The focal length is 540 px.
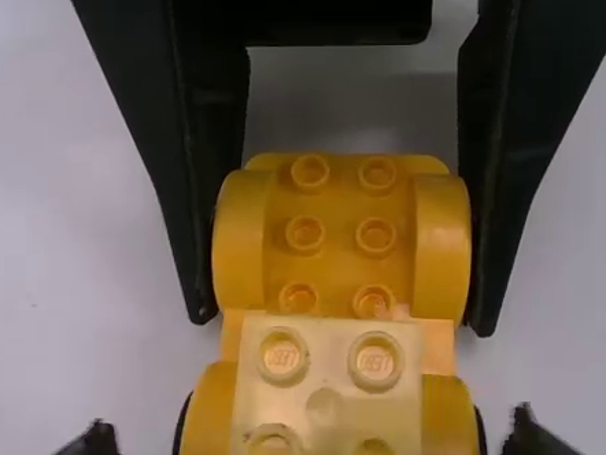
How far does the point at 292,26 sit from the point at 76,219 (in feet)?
0.271

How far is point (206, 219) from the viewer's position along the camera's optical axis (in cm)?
12.2

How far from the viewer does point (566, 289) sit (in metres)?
0.137

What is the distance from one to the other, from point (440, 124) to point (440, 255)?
0.202 ft

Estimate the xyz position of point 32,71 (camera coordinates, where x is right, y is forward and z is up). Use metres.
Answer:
(-0.091, 0.182, 0.052)

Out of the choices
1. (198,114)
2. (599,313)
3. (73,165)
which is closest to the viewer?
(198,114)

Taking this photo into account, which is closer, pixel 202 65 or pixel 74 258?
pixel 202 65

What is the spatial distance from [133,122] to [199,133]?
0.014m

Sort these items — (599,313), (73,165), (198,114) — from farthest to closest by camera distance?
(73,165) → (599,313) → (198,114)

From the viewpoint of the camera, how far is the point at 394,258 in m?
0.120

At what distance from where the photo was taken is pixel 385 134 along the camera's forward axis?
0.161 m

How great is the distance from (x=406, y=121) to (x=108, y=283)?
0.322 feet

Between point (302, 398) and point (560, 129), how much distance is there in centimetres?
6.9

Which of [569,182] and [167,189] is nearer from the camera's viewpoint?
[167,189]

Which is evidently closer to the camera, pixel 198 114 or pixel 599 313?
pixel 198 114

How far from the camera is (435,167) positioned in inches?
5.10

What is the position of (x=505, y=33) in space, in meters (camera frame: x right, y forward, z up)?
(0.036, 0.098, 0.035)

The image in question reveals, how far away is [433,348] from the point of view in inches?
4.45

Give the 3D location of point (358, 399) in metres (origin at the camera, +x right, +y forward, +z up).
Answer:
(0.010, 0.092, -0.030)

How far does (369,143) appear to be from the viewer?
0.160 metres

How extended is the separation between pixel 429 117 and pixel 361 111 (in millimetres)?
21

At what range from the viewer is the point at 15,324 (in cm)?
14.5

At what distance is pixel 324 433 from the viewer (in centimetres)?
9.0
